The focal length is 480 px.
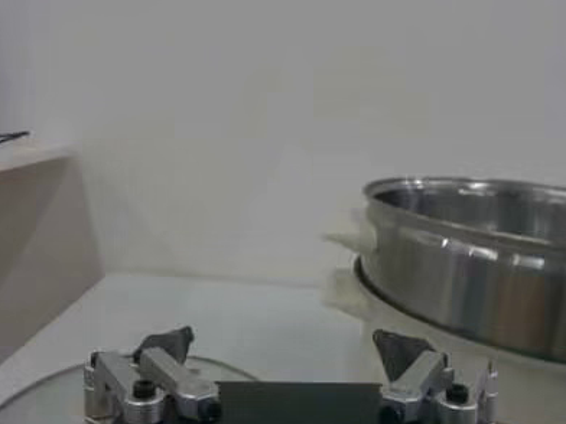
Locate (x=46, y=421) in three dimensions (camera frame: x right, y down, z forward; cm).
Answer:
(-22.5, 19.9, 43.7)

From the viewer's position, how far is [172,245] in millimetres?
780

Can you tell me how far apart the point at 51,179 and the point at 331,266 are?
482 mm

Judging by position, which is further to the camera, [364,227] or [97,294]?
[97,294]

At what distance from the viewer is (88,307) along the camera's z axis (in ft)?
2.162

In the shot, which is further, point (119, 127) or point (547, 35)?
point (119, 127)

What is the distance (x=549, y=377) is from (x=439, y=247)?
0.325 feet

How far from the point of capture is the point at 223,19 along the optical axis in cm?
70.6

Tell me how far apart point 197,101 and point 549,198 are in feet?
1.629

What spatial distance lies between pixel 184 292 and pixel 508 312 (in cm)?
52.2

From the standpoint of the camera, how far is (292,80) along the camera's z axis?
715 mm

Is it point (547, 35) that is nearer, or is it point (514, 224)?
point (514, 224)

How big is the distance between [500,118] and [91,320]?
64.1cm

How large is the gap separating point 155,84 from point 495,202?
51.4 centimetres

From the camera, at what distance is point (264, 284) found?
0.764m

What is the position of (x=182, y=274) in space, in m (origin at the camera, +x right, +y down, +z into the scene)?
(-0.168, 0.105, 0.786)

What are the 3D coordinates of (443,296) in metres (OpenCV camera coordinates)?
(0.107, 0.057, 0.320)

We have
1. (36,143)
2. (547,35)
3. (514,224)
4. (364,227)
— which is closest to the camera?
(364,227)

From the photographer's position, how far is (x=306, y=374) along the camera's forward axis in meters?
0.527

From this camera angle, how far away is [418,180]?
519 mm

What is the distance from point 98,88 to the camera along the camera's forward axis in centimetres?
74.0

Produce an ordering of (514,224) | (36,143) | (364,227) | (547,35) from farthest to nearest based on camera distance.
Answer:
(36,143) → (547,35) → (514,224) → (364,227)

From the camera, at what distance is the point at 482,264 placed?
29.7 cm
